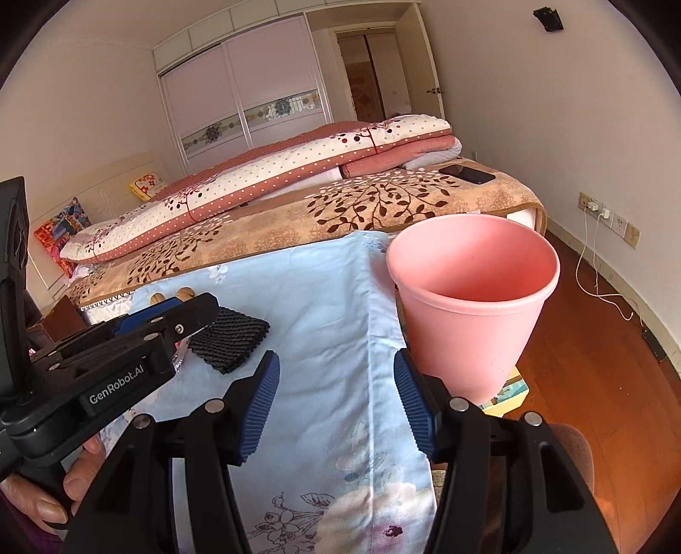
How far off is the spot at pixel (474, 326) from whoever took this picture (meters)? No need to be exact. 0.23 meters
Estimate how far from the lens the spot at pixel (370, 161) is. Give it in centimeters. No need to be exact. 69 centimeters
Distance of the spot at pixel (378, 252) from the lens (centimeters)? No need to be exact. 39 centimeters
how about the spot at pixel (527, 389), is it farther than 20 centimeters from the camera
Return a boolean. true
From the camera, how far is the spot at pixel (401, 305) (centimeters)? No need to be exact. 33 centimeters
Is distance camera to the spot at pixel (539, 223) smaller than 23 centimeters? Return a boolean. false
